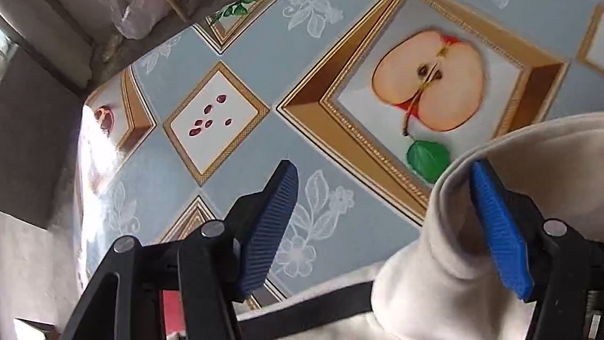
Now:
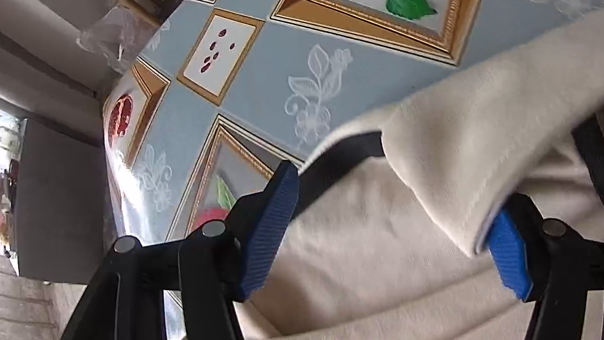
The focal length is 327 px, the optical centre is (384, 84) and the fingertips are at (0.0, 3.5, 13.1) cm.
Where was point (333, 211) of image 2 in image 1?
out of view
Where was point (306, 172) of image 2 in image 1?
[283, 310]
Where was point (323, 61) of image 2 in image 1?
[322, 193]
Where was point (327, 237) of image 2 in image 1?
out of view
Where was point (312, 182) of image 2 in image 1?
[287, 321]
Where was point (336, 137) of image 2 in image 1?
[319, 294]
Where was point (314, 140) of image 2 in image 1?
[294, 276]
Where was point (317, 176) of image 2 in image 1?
[293, 319]
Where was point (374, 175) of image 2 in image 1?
[347, 333]
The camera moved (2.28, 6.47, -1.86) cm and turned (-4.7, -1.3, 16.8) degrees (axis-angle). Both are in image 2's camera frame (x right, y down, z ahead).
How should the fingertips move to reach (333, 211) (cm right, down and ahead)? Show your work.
In image 1: out of view, so can't triangulate
Depth by eye: about 14.2 cm
Right of the camera: about -2.4 cm
Down from the camera: about 5.9 cm
Offset = (right, down, depth) - fingertips = (-2.4, 5.9, 14.2) - (0.0, 3.5, 13.1) = (-2.4, 2.4, 1.1) cm
Is that point where the fingertips would close? no
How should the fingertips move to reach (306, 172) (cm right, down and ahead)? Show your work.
In image 1: (283, 310)
Lens distortion: too large to triangulate
Depth by eye: about 15.1 cm
Right of the camera: about -3.8 cm
Down from the camera: about 4.2 cm
Offset = (right, down, depth) - fingertips = (-3.8, 4.2, 15.1) - (0.0, 3.5, 13.1) = (-3.8, 0.7, 2.0) cm
Is that point where the fingertips would close? no
